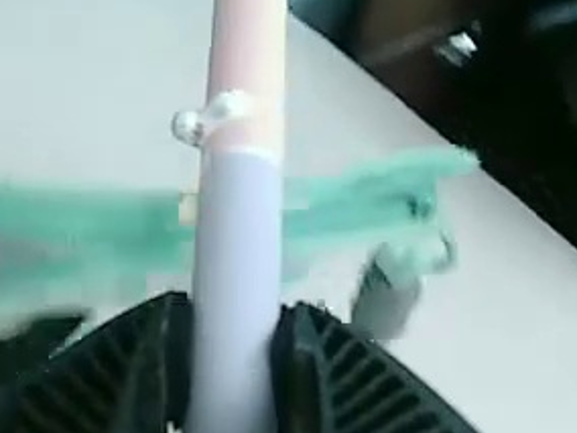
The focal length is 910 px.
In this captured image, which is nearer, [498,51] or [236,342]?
[236,342]

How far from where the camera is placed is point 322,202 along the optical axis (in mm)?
191

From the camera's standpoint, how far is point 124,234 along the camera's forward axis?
0.570 feet

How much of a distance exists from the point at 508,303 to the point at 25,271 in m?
0.40

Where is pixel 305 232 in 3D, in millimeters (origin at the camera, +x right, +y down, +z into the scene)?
(4, 3, 190)

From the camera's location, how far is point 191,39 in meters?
0.62

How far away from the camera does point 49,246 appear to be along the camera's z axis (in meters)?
0.17

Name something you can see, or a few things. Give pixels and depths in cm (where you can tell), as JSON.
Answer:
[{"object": "pen", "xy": [234, 155]}, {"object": "pouch", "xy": [102, 238], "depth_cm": 17.3}]

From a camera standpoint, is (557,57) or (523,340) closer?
(523,340)

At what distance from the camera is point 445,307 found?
51.5 cm

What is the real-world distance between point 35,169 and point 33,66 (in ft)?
0.29

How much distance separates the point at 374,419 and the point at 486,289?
433 mm

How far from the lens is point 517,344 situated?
510 millimetres

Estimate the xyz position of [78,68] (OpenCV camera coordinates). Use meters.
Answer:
(-0.134, -0.094, 0.575)

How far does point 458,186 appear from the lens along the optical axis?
582mm

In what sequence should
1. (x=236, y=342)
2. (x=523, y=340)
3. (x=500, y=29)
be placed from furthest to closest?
(x=500, y=29) > (x=523, y=340) > (x=236, y=342)

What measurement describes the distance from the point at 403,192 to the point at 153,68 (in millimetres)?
420

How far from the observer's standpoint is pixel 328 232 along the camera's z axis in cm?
19.1
